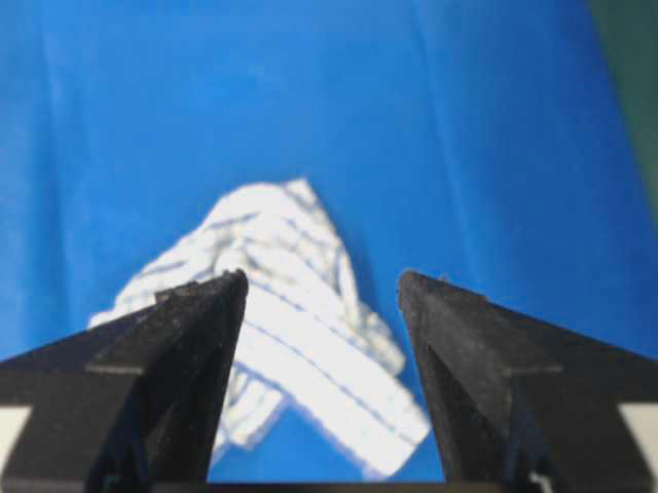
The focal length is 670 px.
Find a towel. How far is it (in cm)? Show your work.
Location: (299, 308)
Opposite edges: (183, 237), (396, 470)
Size in pixels = √((396 − 183)² + (470 − 237)²) = 316 px
True size ≈ 21.1 cm
Distance = focal length × true size / size in pixels = 670 × 21.1 / 316 = 44.7 cm
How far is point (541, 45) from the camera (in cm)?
53.8
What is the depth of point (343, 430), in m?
0.433
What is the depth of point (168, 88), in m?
0.484
